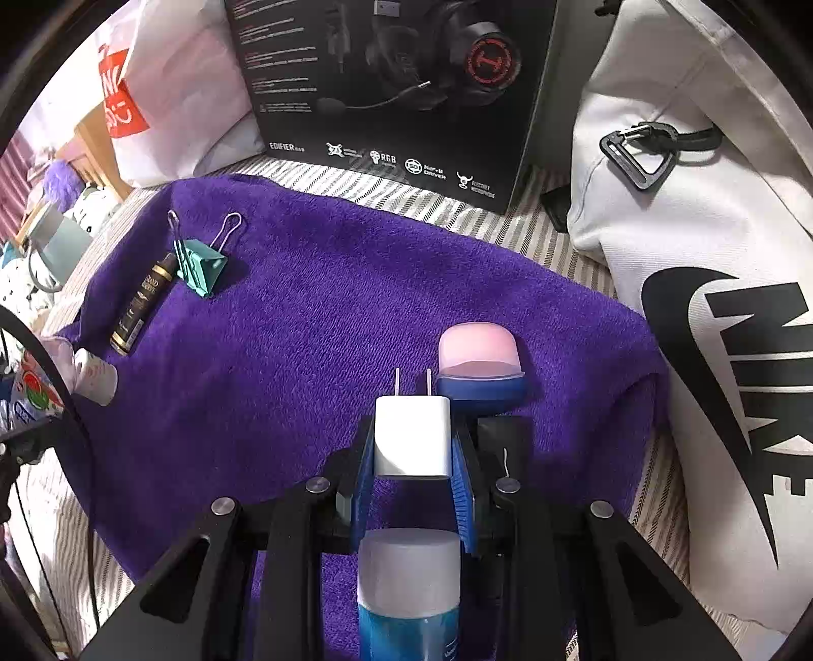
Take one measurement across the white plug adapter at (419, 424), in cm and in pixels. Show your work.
Actual size ≈ 2.6 cm
Edge pixels: (374, 424), (449, 424)
Size in the image = 449 - 374 = 75 px
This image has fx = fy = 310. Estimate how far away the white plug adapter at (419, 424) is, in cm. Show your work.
Depth = focal length · actual size / size in the image = 310 · 2.6 / 75 = 10.7 cm
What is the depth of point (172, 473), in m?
0.116
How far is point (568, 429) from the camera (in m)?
0.122
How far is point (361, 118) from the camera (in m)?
0.158
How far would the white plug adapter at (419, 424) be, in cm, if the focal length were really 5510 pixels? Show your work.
Depth = focal length · actual size / size in the image = 5510 · 2.6 / 75 = 191.0 cm
